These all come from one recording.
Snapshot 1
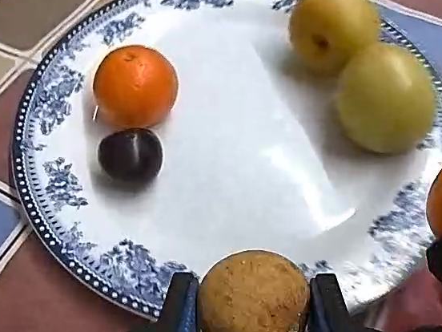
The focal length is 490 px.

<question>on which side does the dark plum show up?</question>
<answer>left</answer>
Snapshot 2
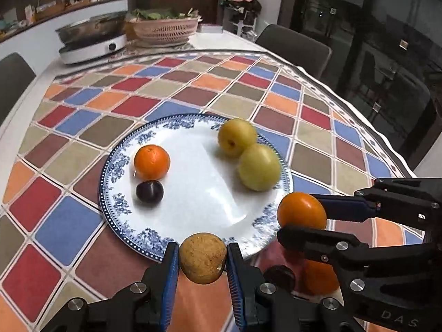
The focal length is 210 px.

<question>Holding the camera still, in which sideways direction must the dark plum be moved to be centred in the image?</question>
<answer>right</answer>
